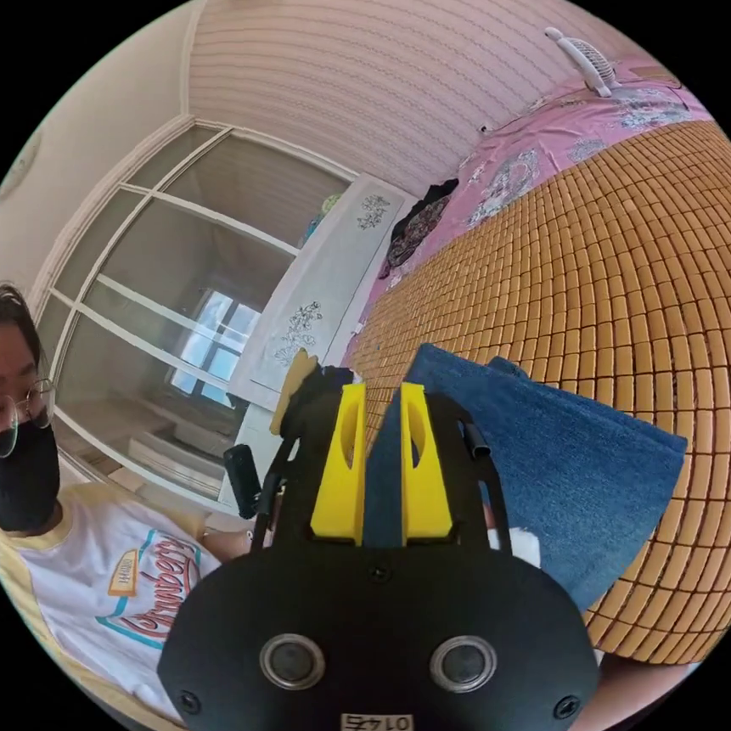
the surface at <419, 283> distance from lens - 76.0cm.
sensor-to-surface at <368, 184> distance - 138.0cm.
front-most of the surface at <396, 219>, the surface at <551, 338> - The surface at <551, 338>.
the surface at <360, 333> distance from lens - 119.6cm.
nearer of the surface at <332, 451> and the surface at <378, 385> - The surface at <332, 451>.
Euclidean distance the surface at <360, 333> to the surface at <419, 283> - 49.3cm.
the surface at <332, 451> → the surface at <368, 184> length - 181.3cm.
